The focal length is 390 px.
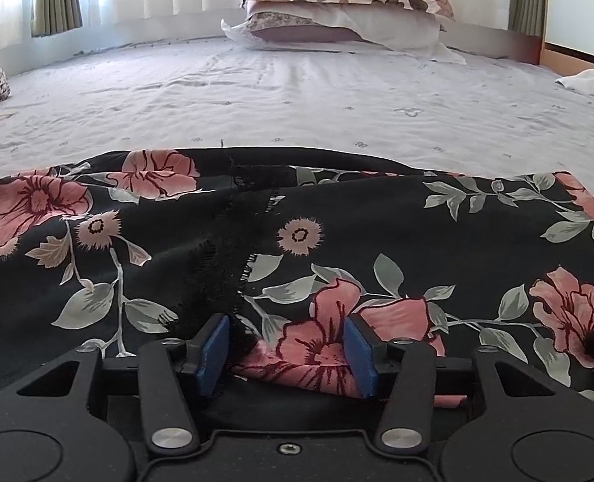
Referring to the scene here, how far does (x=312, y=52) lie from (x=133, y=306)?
1103 millimetres

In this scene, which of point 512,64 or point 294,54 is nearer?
point 294,54

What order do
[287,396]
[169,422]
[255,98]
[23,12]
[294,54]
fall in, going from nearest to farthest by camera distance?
[169,422], [287,396], [255,98], [294,54], [23,12]

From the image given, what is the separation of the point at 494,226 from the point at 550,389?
0.186 meters

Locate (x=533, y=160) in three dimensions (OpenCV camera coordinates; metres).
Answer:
(0.275, -0.091, 0.388)

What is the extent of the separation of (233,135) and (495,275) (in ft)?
0.984

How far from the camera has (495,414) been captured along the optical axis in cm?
6.2

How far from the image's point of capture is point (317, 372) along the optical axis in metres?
0.149

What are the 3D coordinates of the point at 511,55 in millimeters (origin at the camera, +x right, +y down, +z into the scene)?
(1061, -900, 1552)

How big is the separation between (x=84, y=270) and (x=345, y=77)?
694 mm

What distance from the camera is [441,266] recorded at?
0.694 feet

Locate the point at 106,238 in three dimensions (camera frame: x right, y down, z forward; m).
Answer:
(-0.108, -0.001, 0.204)

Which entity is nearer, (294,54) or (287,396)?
(287,396)

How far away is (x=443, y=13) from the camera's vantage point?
105.8 cm

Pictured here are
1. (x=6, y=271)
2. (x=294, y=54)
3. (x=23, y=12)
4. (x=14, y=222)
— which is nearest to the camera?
(x=6, y=271)

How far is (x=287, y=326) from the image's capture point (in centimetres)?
17.2

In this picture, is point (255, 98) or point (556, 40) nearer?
point (255, 98)

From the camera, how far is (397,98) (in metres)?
0.581

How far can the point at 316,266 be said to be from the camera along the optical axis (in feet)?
0.683

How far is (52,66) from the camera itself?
1.294 m

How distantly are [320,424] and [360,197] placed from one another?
0.150m

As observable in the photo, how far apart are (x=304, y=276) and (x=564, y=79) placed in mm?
1230

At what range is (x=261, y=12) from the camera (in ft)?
3.544
